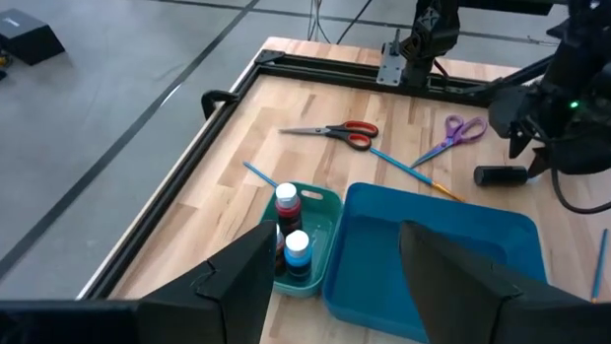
Determine whether the surface at column 155, row 108 is positioned at a distance of less than 0.99 m from the camera. Reply YES or NO. -> NO
Work out how far the surface at column 101, row 24 is from the camera's viewpoint. In metres, please. -> about 2.91 m
Give the depth of the surface at column 430, row 312 relative to the camera. In metres, please. -> about 0.08 m
